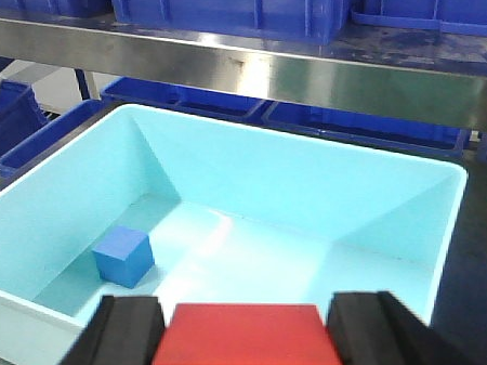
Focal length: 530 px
[request] How wide does the blue cube seen at <124, 260> measure? Answer in mm. Number only.
[reply] 46
[request] Seen from the camera, which is farther off, the turquoise bin seen at <257, 214> or the blue cube seen at <124, 260>?
[reply] turquoise bin
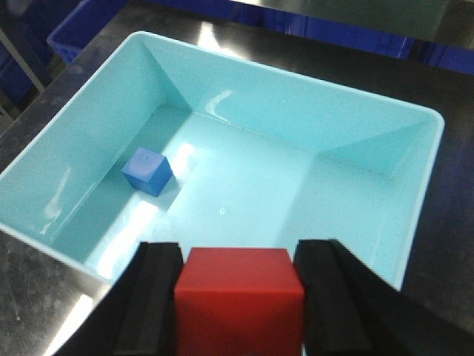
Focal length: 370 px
[request] Seen from the camera, which is farther off, the red cube seen at <239, 297> or the turquoise bin seen at <284, 157>?
[reply] turquoise bin
